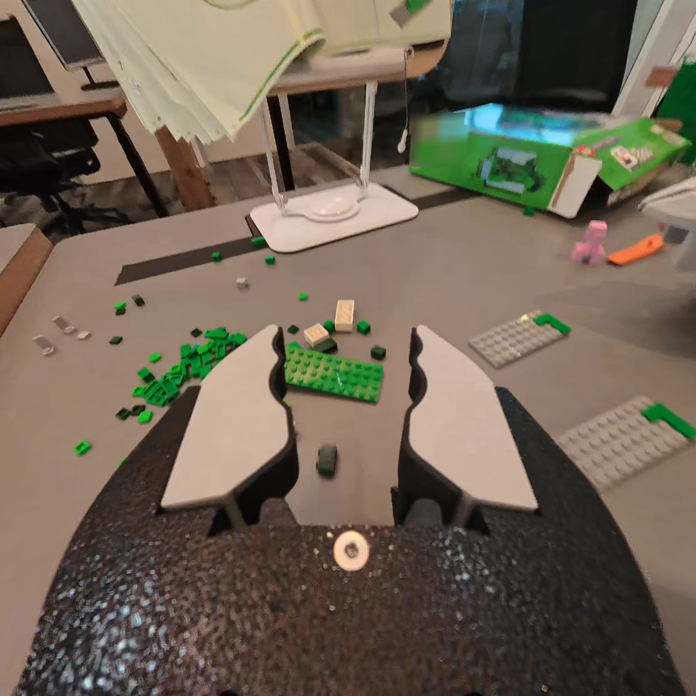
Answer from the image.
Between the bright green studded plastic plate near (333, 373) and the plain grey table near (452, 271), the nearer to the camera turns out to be the bright green studded plastic plate.
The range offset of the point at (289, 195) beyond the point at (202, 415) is 43.1cm.
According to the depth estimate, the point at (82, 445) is 20.3cm from the camera.
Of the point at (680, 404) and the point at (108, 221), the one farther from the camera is the point at (108, 221).
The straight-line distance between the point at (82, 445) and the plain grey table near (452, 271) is 35.8cm.
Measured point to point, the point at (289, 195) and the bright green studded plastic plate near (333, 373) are 41.4cm apart.
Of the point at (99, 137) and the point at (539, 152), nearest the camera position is the point at (539, 152).
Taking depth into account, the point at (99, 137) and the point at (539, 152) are 380.3cm apart.
